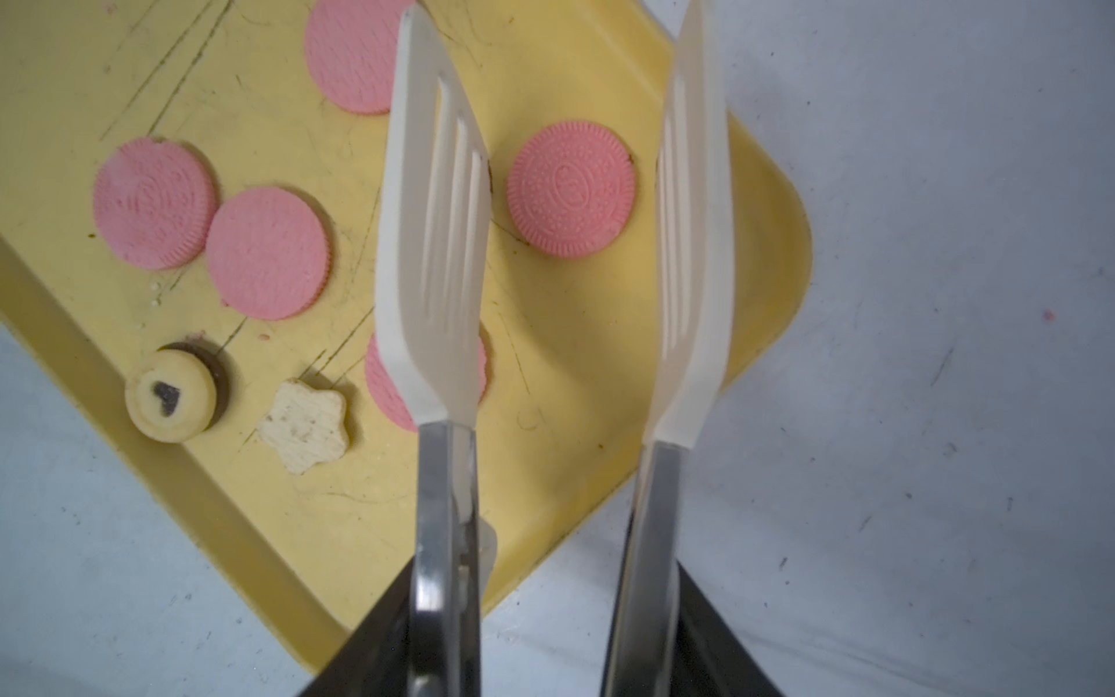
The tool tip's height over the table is 4.8 centimetres.
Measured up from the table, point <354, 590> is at 0.0 centimetres.
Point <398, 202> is 6.9 centimetres above the table.
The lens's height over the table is 14.0 centimetres.
